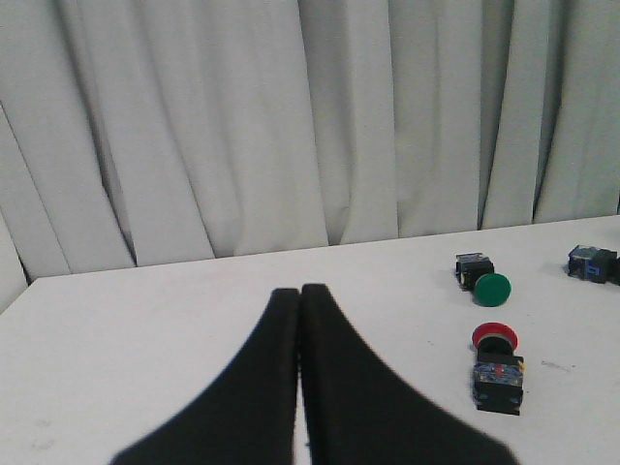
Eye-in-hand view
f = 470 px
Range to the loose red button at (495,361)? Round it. 15 in
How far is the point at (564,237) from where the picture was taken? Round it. 25 in
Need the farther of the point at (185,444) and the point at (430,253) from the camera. the point at (430,253)
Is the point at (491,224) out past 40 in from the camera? no
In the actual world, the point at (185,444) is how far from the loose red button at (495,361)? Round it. 15 in
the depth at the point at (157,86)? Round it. 23 in
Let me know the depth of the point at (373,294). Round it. 22 in
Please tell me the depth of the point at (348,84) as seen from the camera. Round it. 23 in
